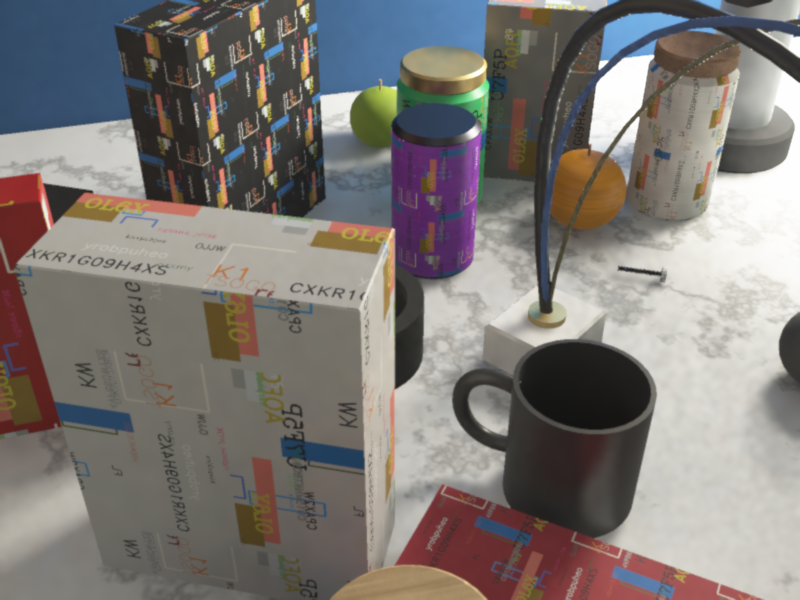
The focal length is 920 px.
Q1. Which is more close to camera, the can located at (434, 189) or the point at (247, 429)? Format: JSON
A1. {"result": "point at (247, 429)"}

Q2. Where along the depth axis is the box located at (227, 103), counting from the camera, in m? Format: JSON
A2. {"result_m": 0.656}

Q3. How much distance separates the camera from the bolt located at (646, 271), in m? Format: JSON
A3. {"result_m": 0.721}

Q4. From the camera's viewpoint, is the point at (83, 270) closer in than the point at (183, 66)? Format: JSON
A4. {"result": true}

Q5. Calculate the distance from the bolt located at (646, 271) to the can located at (434, 189). Measure in m. Format: JSON
A5. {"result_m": 0.184}

Q6. In this photo, does the point at (80, 459) lie less than 0.2 m from the point the shot was taken from? Format: JSON
A6. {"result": false}

Q7. Estimate how far from the lens the point at (778, 586) is. Measure in m. Format: JSON
A7. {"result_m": 0.496}

